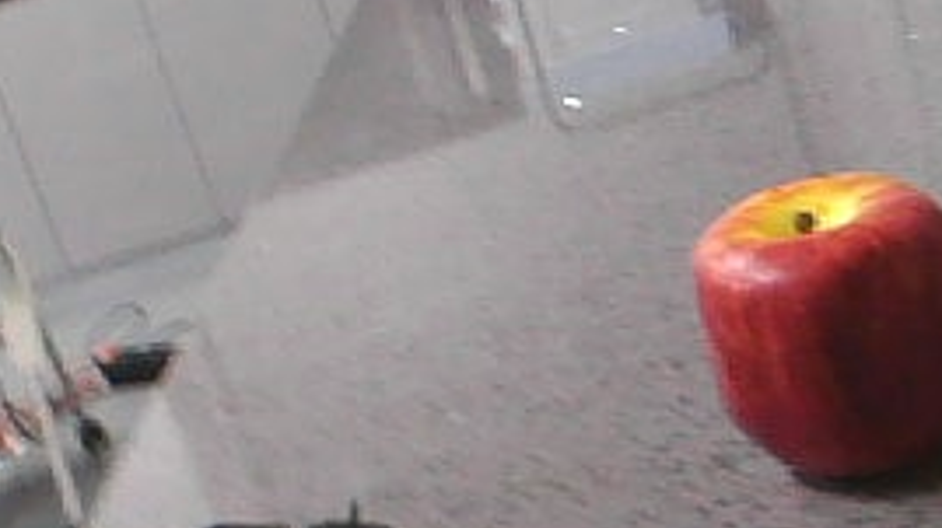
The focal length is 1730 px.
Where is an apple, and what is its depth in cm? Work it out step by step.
Position in the image: (835, 274)
Endpoints: (805, 178), (881, 469)
Apparent span = sqrt((881 - 805)^2 + (469 - 178)^2) = 301 px
Physical span: about 7.4 cm
Depth = focal length * physical span / apparent span = 1730 * 7.4 / 301 = 42.5 cm
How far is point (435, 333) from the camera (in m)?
0.633
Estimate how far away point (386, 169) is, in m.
0.916
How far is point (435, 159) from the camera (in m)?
0.900
